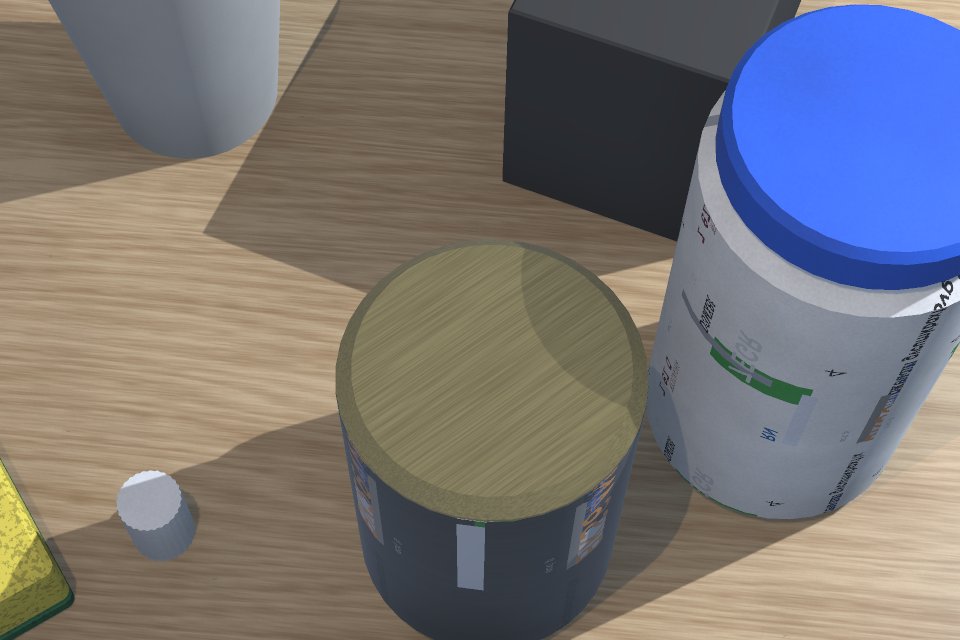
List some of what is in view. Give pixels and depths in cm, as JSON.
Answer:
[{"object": "can", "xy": [490, 436], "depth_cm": 35.6}]

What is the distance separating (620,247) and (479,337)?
150 mm

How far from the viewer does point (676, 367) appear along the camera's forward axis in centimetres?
42.5

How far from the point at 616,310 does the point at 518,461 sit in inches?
1.81

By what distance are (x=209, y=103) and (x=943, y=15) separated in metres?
0.261

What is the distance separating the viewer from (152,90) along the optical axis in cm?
48.2

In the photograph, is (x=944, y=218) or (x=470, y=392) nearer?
(x=944, y=218)

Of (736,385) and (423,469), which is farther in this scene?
(736,385)

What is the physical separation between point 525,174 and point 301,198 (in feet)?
0.245

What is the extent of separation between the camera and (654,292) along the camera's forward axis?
501mm

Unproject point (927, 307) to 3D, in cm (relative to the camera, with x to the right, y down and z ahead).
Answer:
(10.0, -0.3, 34.9)

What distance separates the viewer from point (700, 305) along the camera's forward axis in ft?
1.277

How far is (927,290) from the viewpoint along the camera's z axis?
34.8 centimetres

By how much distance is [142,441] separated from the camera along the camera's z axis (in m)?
0.475

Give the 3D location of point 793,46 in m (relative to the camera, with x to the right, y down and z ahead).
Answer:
(0.072, -0.063, 0.360)

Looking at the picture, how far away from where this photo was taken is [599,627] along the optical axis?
1.470 ft

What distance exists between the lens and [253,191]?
0.518 metres

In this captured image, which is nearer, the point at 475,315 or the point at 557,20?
the point at 475,315
